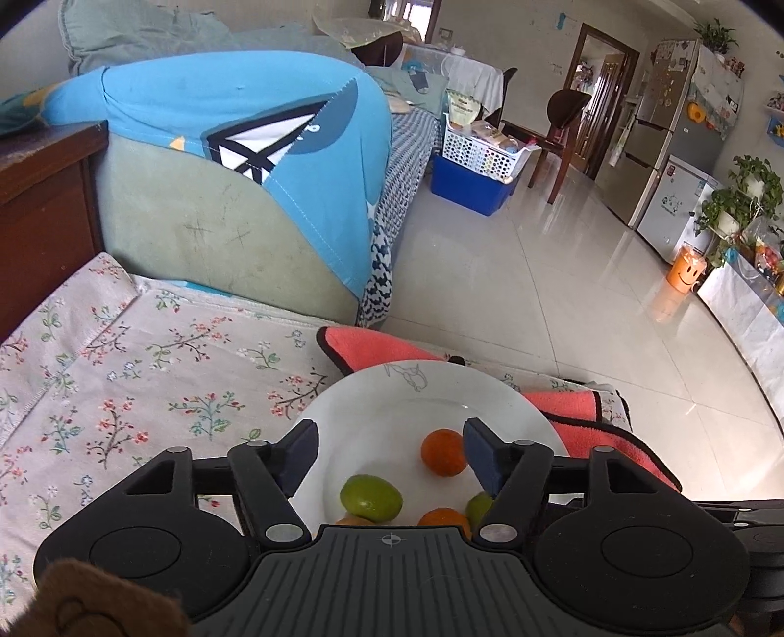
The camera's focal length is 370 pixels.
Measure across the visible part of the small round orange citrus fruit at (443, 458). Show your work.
True size ≈ 3.3 cm
Opposite edges: (437, 429), (447, 477)
Size in the image = √((447 − 437)² + (477 − 429)²) = 49 px
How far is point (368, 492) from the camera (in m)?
0.19
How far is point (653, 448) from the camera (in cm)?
75.1
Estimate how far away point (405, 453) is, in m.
0.24
